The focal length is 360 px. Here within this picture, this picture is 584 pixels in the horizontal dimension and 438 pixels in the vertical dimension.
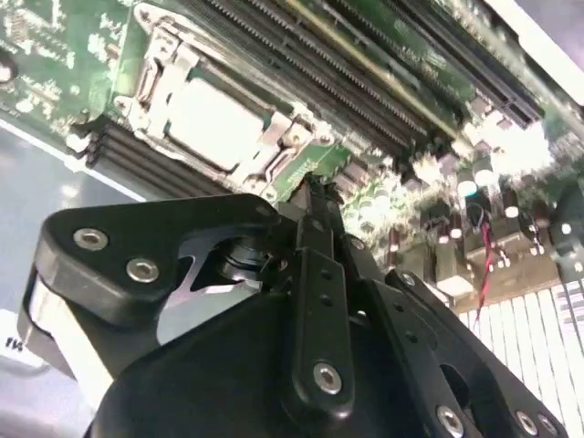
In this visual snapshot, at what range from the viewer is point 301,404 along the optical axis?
0.057m

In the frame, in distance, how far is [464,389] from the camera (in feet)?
0.283

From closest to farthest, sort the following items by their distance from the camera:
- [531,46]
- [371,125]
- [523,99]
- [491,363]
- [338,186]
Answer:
[531,46] < [491,363] < [523,99] < [371,125] < [338,186]

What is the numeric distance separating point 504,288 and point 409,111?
105 millimetres

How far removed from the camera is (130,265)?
0.231ft

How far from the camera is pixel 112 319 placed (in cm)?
6.8

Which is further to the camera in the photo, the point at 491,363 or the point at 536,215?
the point at 536,215

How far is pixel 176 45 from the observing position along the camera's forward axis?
0.152 m

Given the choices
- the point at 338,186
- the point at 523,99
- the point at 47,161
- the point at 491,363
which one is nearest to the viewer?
the point at 491,363

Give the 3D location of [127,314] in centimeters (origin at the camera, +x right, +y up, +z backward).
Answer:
(-3.0, -1.8, -6.7)

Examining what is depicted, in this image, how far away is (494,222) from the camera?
18.6 centimetres

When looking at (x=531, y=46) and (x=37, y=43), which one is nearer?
(x=531, y=46)

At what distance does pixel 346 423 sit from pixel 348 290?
4.7cm

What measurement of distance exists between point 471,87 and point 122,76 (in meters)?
0.159

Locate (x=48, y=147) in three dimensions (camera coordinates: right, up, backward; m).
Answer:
(-0.151, 0.044, -0.225)

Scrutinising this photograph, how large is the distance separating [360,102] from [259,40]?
0.161ft

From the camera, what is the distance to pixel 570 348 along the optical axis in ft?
0.482

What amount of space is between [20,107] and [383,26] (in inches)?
8.28

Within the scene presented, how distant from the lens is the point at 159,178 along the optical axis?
0.230m

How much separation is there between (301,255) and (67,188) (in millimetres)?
191

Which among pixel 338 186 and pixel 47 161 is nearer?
pixel 338 186

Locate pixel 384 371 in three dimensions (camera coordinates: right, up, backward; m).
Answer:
(0.020, -0.032, -0.076)

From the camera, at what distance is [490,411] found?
0.078 meters
